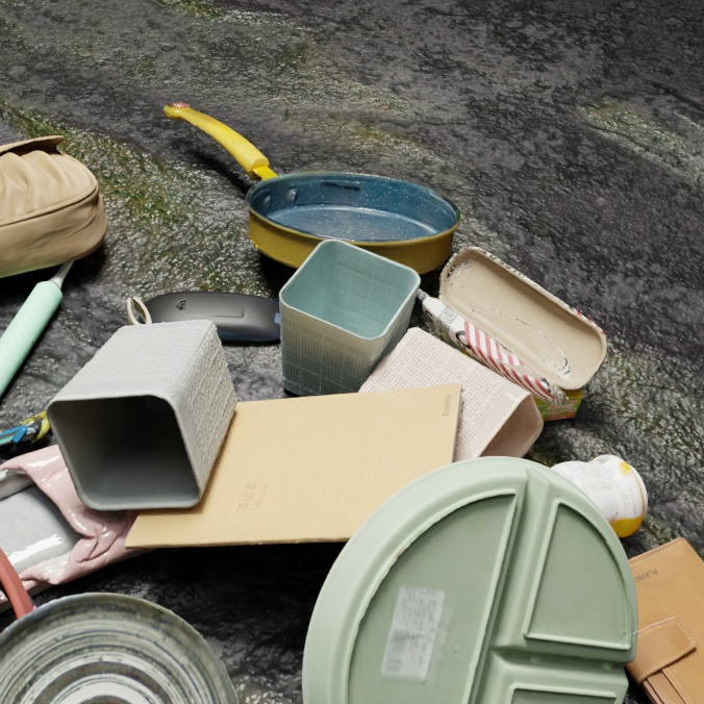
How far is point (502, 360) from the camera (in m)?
0.819
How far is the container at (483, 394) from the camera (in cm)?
73.5
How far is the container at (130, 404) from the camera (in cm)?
66.2
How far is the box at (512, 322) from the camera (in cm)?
78.7
